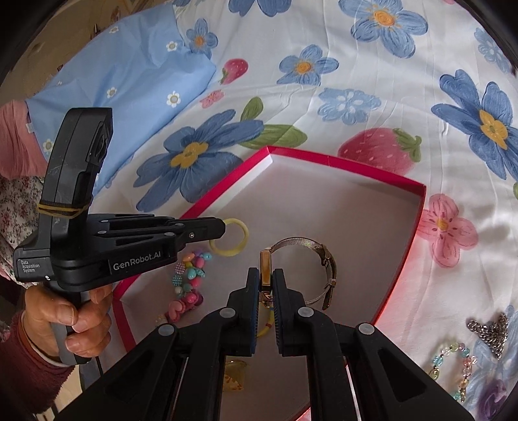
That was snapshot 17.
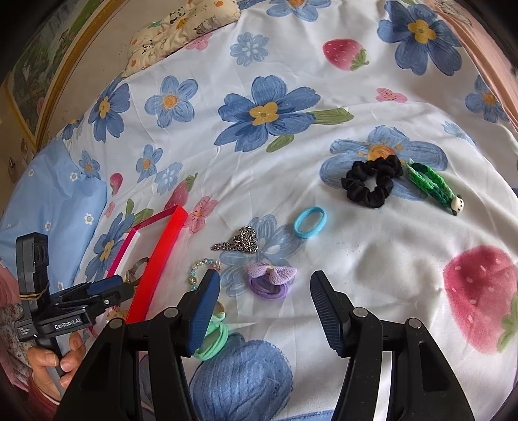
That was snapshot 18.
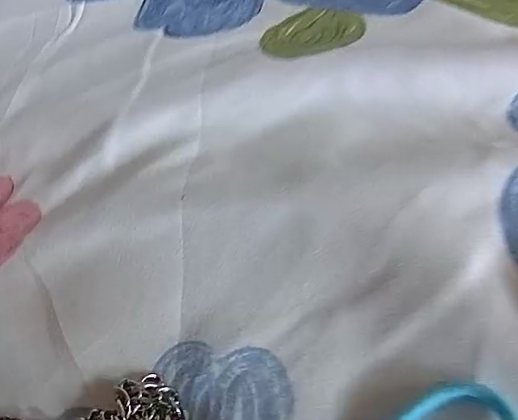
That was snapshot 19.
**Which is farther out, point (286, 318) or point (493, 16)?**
point (493, 16)

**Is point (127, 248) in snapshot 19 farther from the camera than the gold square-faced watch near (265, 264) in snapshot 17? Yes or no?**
yes

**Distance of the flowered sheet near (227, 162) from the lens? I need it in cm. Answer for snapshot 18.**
39.7 cm

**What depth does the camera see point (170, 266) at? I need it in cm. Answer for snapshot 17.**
21.1 cm

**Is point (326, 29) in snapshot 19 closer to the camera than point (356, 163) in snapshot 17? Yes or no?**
no

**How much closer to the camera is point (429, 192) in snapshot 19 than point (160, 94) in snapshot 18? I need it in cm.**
30.5 cm

